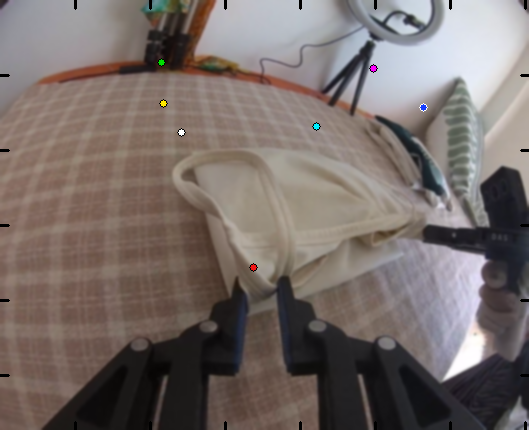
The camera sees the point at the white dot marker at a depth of twenty-three centimetres.
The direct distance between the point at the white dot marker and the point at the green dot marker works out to twenty-seven centimetres.
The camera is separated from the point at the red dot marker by eleven centimetres.
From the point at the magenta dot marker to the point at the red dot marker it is sixty-eight centimetres.
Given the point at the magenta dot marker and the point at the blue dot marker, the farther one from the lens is the point at the blue dot marker.
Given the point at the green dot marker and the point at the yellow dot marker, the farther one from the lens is the point at the green dot marker.
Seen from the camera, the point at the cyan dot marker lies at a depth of thirty-six centimetres.
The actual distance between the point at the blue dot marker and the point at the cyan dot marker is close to seventy-one centimetres.
